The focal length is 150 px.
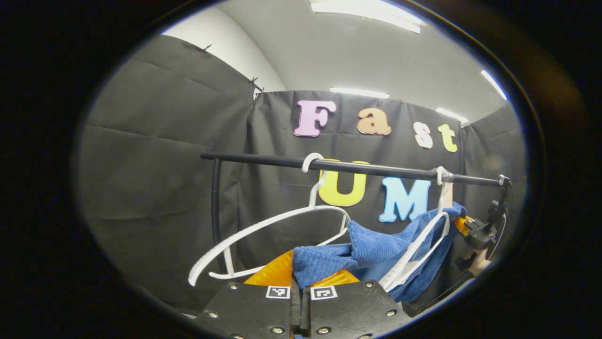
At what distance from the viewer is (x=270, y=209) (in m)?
0.872

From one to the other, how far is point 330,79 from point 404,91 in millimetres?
1465

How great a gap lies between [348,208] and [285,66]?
2.572 metres

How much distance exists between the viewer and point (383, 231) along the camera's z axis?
2.522 feet

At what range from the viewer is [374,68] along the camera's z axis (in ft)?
5.339

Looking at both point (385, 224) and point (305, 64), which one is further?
point (305, 64)

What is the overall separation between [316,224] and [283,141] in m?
0.641

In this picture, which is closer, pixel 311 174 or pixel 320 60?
pixel 311 174

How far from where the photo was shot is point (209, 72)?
25.80 inches

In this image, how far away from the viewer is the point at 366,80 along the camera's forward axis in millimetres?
2028

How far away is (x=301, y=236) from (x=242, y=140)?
2.619 ft

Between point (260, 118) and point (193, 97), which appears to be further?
point (260, 118)

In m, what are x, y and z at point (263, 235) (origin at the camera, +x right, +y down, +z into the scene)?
(-0.235, 0.453, 0.847)

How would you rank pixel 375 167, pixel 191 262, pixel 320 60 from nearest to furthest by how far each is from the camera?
pixel 375 167 < pixel 191 262 < pixel 320 60

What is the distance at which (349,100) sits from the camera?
3.303ft

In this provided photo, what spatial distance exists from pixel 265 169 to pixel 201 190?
41.4cm

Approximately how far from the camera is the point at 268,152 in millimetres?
957

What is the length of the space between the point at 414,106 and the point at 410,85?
1701 millimetres

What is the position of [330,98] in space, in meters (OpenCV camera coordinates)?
(0.234, -0.654, 1.033)

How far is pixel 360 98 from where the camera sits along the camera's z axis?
0.995 m

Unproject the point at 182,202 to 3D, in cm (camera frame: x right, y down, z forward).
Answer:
(-55.6, 16.4, 53.3)

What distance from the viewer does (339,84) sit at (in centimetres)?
235.0

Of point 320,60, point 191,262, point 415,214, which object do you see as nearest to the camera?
point 191,262
